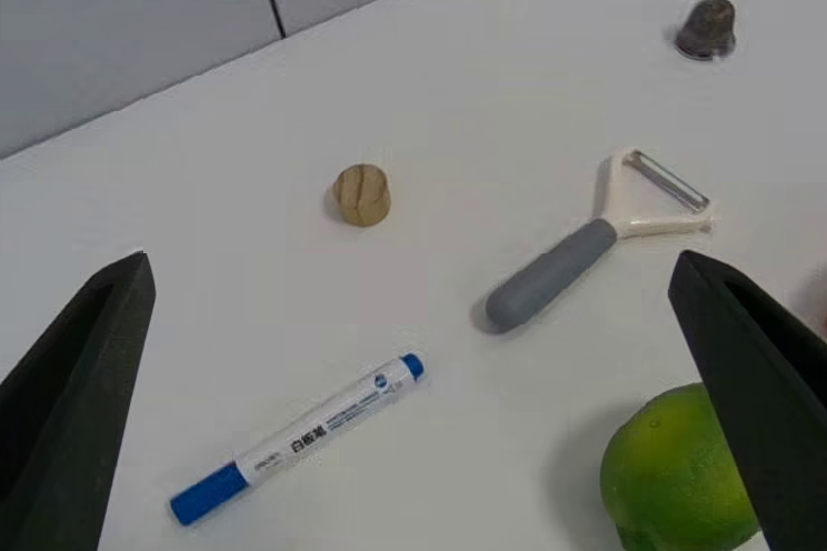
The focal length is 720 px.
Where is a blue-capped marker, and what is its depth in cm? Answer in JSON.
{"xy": [374, 393], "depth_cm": 36.5}
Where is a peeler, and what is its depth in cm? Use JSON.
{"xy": [521, 296], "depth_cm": 37.0}
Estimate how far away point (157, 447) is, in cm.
38.7
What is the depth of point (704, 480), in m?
0.274
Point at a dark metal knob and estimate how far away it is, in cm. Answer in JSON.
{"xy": [705, 40], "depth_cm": 44.5}
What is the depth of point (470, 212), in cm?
42.7
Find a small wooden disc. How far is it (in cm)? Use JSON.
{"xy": [359, 188], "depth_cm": 42.1}
